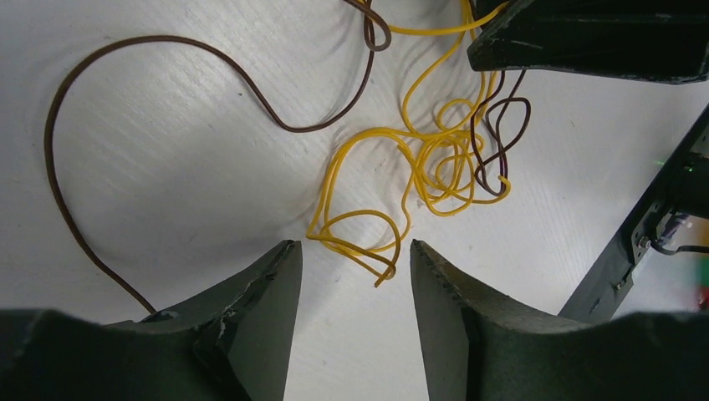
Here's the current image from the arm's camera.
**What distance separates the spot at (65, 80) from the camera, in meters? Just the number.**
0.108

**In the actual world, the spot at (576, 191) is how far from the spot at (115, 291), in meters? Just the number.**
0.318

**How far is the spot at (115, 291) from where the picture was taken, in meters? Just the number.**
0.134

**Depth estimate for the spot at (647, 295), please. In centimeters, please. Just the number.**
49.4

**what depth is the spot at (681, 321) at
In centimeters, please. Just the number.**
3.1

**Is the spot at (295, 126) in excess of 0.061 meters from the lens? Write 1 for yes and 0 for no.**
1

